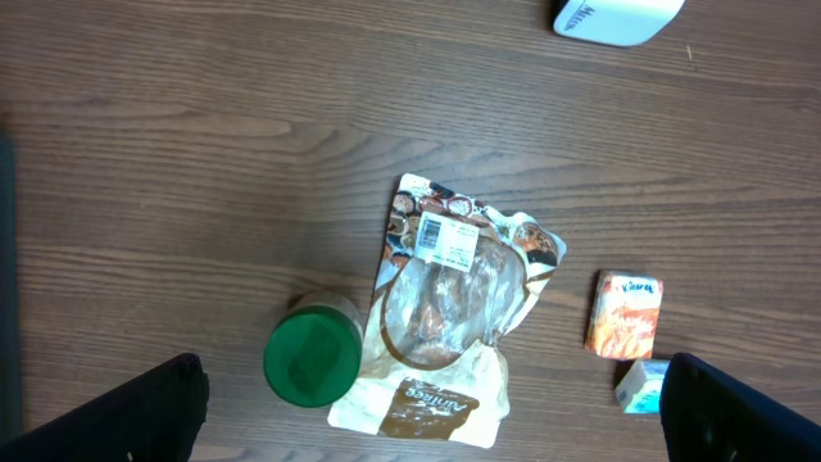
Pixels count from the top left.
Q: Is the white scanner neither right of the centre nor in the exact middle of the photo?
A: no
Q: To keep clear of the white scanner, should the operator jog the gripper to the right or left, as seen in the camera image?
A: left
